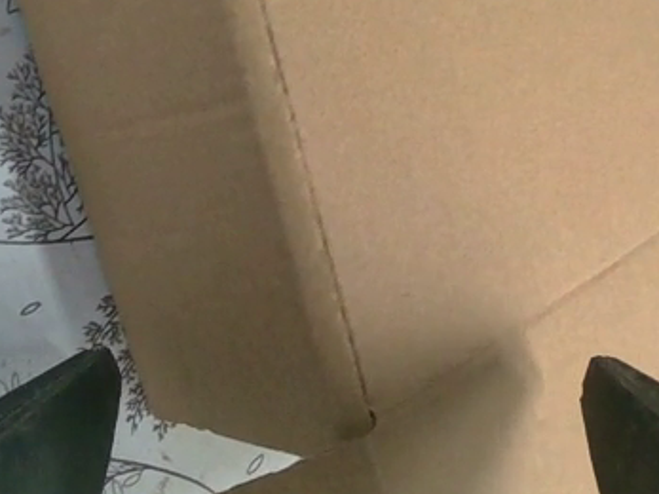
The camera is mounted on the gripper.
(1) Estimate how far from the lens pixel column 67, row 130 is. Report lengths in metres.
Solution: Close to 0.158m.
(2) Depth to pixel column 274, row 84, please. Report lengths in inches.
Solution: Roughly 4.8in from the viewpoint.
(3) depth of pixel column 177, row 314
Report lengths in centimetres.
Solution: Roughly 15.2cm from the viewpoint.
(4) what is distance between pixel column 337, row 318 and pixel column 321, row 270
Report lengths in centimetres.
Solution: Approximately 0.8cm.
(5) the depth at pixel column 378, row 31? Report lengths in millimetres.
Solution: Around 136mm.
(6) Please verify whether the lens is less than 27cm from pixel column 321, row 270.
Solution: Yes.
